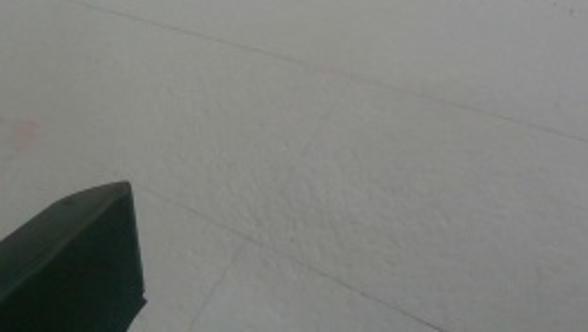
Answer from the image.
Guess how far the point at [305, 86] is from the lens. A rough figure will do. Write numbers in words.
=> Twenty-five centimetres
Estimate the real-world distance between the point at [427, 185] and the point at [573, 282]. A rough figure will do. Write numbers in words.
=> Six centimetres
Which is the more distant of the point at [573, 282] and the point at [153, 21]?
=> The point at [153, 21]
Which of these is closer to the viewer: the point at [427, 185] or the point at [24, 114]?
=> The point at [427, 185]
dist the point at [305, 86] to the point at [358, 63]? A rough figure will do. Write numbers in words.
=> Three centimetres
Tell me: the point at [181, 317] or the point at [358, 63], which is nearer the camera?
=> The point at [181, 317]
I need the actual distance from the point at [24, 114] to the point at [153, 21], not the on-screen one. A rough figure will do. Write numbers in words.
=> Nine centimetres
